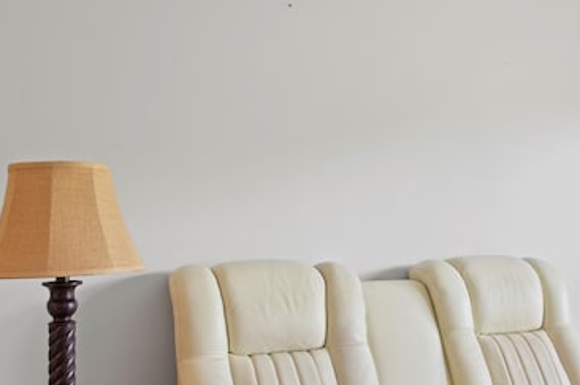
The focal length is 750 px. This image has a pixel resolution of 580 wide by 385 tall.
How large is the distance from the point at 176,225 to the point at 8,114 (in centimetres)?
63

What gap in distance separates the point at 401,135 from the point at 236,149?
70 cm

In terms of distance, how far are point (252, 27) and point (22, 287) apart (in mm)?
1200

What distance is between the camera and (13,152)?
251 centimetres

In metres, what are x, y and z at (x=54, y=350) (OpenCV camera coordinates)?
(-0.62, 0.42, 2.06)

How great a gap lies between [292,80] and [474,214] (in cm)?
99

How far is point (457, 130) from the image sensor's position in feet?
10.4

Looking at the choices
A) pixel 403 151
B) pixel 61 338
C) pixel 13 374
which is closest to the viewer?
pixel 61 338

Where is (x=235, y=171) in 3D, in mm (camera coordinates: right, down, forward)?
(-194, -73, 2778)

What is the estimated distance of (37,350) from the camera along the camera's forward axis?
99.3 inches

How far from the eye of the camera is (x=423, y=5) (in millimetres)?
3124

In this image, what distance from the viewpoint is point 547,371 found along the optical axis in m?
2.79

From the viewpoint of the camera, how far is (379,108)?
3.02 m

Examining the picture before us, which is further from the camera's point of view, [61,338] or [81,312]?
[81,312]

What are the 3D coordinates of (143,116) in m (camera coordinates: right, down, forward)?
(-0.49, -0.26, 2.67)

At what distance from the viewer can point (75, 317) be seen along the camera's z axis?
2.57 metres

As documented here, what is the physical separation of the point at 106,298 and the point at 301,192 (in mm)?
796

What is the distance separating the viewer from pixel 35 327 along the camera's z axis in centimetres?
252

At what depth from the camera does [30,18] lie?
2549 mm

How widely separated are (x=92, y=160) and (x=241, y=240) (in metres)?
0.58

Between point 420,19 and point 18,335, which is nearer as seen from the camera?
point 18,335

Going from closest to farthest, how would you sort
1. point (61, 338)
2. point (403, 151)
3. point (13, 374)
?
point (61, 338) → point (13, 374) → point (403, 151)
